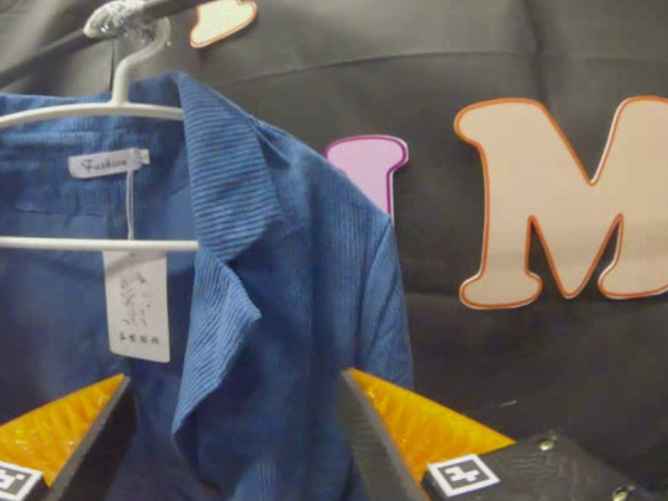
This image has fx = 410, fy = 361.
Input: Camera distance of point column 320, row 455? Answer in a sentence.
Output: The camera sees point column 320, row 455 at a depth of 28.7 centimeters.
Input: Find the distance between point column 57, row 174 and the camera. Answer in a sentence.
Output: In this image, the depth of point column 57, row 174 is roughly 19.5 centimeters.
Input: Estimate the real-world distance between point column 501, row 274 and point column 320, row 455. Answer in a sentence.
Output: The distance of point column 501, row 274 from point column 320, row 455 is about 35.0 centimeters.
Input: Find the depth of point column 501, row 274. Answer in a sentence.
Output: From the lens, point column 501, row 274 is about 50.1 centimeters away.
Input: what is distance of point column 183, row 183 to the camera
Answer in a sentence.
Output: The estimated depth of point column 183, row 183 from the camera is 23.2 centimeters.
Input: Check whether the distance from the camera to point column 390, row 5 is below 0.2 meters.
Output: no
